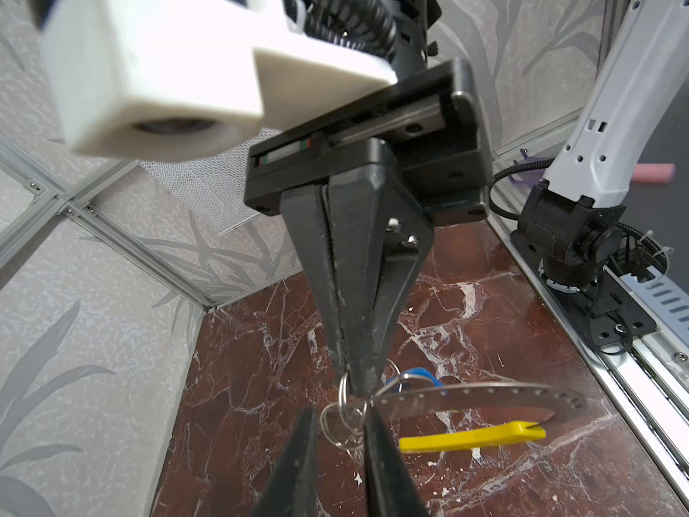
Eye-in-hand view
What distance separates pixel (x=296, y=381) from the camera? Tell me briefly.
0.518 m, roughly.
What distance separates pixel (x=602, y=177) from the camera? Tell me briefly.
0.282 m, roughly.
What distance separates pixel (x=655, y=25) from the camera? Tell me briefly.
0.235 m, roughly.
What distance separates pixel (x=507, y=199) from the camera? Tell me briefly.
0.538 m, roughly.
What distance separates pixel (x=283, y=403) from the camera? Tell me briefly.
0.503 m, roughly.
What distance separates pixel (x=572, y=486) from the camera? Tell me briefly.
0.297 m, roughly.
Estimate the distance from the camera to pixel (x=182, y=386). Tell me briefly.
Depth: 0.646 m.
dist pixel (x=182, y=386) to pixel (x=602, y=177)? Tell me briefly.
Roughly 0.790 m in a straight line.
